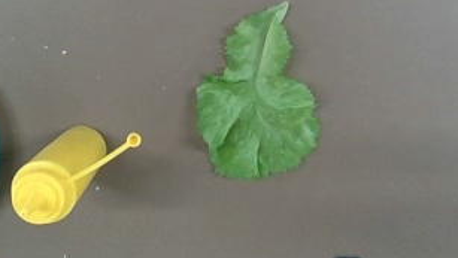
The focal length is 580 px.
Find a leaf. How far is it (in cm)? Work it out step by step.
Position in the image: (257, 121)
Edges: (234, 33), (273, 174)
Span in the image = sqrt((273 - 234)^2 + (174 - 33)^2) = 146 px
Physical span: about 13.7 cm
Depth = focal length * physical span / span in the image = 580 * 13.7 / 146 = 54.4 cm
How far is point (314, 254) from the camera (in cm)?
56.0
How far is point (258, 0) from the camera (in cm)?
54.0
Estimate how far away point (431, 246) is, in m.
0.558
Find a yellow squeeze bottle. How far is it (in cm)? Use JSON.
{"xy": [48, 185], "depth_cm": 40.1}
